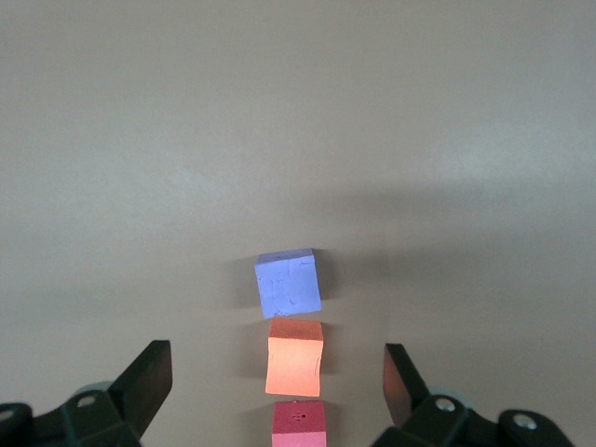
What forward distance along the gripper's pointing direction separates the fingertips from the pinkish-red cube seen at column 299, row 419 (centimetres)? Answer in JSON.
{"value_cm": 23.6}
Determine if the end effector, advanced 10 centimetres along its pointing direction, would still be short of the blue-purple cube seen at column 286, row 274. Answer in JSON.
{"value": true}
